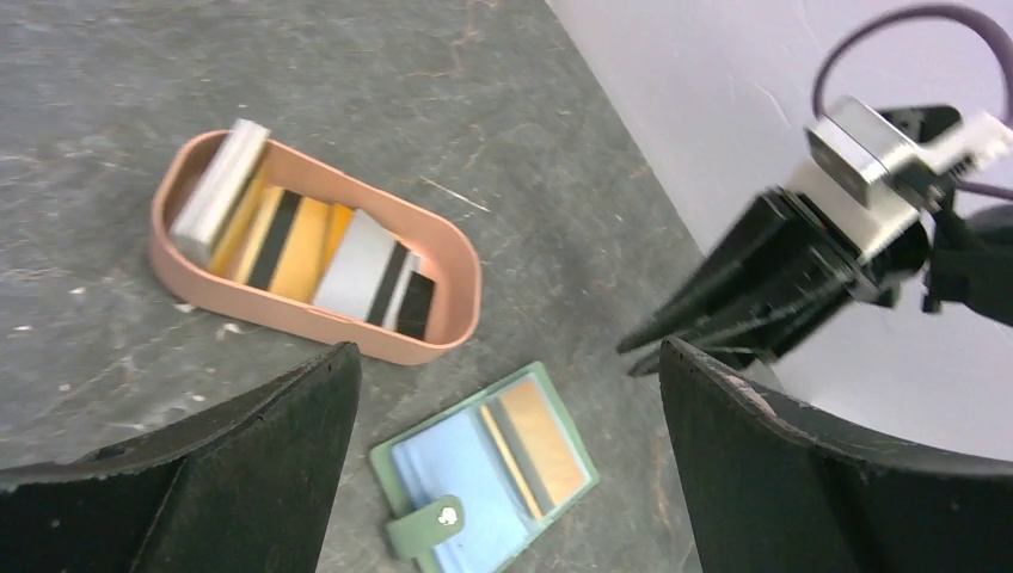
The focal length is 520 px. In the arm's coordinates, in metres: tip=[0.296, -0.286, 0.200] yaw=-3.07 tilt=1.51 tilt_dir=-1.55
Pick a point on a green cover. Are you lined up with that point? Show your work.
Green cover: at (406, 537)
Going straight down, the gripper lands at: (304, 487)
Offset right in the picture: about 0.058 m
Offset up in the picture: about -0.021 m
Picture right, in the arm's axes = (cos(yaw), sin(yaw)) = (cos(-3.07), sin(-3.07)) = (-0.997, -0.072)
Picture up, in the arm's axes = (-sin(yaw), cos(yaw)) = (0.072, -0.997)
Move = offset right * picture right + offset up * picture up = 0.058 * (-0.997, -0.072) + (-0.021) * (0.072, -0.997) = (-0.059, 0.017) m
Target = tip + move = (0.296, -0.286) + (-0.059, 0.017) = (0.237, -0.269) m
Distance to move = sqrt((-0.059)^2 + 0.017^2) = 0.061 m
Lined up (within 0.02 m)? 0.061 >= 0.02, so no
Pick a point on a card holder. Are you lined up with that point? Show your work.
Card holder: at (493, 456)
Going straight down, the gripper lands at: (304, 487)
Offset right in the picture: about 0.118 m
Offset up in the picture: about 0.036 m
Picture right, in the arm's axes = (cos(yaw), sin(yaw)) = (cos(-3.07), sin(-3.07)) = (-0.997, -0.072)
Picture up, in the arm's axes = (-sin(yaw), cos(yaw)) = (0.072, -0.997)
Move = offset right * picture right + offset up * picture up = 0.118 * (-0.997, -0.072) + 0.036 * (0.072, -0.997) = (-0.115, -0.044) m
Target = tip + move = (0.296, -0.286) + (-0.115, -0.044) = (0.181, -0.330) m
Distance to move = sqrt((-0.115)^2 + (-0.044)^2) = 0.123 m
Lined up (within 0.02 m)? 0.123 >= 0.02, so no
